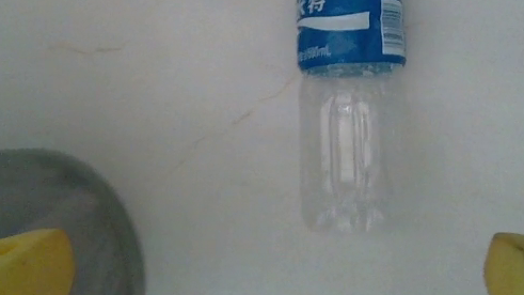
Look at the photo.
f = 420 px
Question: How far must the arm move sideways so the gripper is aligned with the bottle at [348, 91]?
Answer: right by 49 mm

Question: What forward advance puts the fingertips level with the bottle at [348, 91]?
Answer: 194 mm

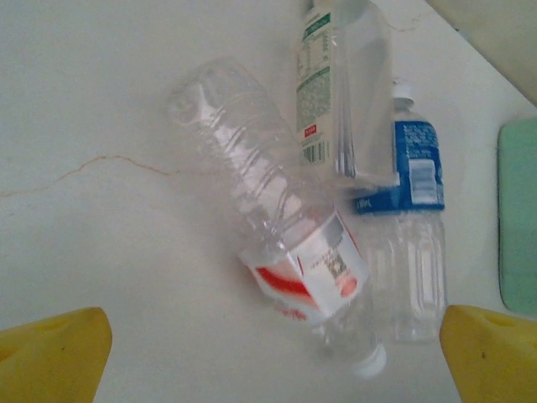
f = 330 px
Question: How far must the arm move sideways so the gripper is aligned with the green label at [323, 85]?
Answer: right by 35 mm

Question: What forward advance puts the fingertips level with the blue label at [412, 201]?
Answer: 148 mm

